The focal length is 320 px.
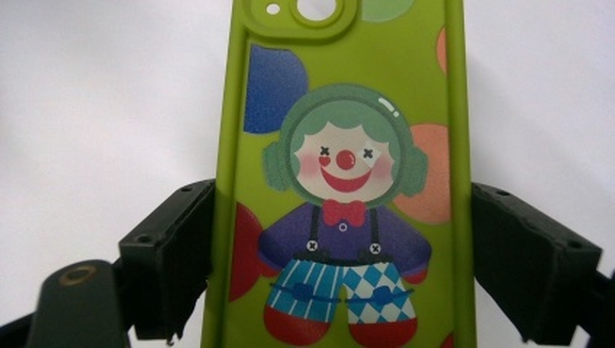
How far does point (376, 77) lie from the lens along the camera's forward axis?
90 millimetres

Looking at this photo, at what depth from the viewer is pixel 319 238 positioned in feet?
0.28

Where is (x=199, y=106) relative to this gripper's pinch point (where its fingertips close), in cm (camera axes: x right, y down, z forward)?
(-6.3, -4.1, 4.6)

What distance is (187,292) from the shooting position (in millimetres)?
71

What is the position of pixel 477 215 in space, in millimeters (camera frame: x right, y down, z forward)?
(44, 11, 81)

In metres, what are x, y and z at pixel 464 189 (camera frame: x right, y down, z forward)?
(0.042, 0.004, 0.083)

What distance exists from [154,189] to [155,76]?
6.0 cm

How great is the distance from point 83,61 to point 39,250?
97mm

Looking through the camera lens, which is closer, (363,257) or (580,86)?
(363,257)

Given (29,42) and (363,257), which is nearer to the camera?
(363,257)

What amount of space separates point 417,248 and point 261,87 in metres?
0.06

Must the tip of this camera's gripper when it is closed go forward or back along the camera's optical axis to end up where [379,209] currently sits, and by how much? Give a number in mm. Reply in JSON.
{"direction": "back", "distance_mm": 28}

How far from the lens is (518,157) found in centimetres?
14.9

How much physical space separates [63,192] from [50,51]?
8.0cm

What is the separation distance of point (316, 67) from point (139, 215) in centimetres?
11.0

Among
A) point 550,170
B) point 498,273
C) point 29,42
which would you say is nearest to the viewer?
point 498,273

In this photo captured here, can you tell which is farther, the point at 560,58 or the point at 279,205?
the point at 560,58

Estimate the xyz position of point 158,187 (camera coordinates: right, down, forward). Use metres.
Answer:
(-0.070, 0.007, 0.149)

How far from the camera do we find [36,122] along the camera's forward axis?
158 millimetres

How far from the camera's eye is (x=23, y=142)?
15.6cm

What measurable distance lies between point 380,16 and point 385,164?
0.04 meters

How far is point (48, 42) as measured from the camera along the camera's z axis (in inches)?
6.66

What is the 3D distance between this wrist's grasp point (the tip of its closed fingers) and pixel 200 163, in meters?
0.07

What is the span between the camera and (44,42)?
0.555ft

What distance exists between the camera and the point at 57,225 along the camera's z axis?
0.15m

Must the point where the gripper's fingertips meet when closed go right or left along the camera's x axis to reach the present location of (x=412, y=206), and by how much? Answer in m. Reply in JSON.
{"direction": "right", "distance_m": 0.019}

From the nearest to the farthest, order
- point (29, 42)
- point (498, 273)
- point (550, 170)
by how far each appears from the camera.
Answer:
point (498, 273) → point (550, 170) → point (29, 42)
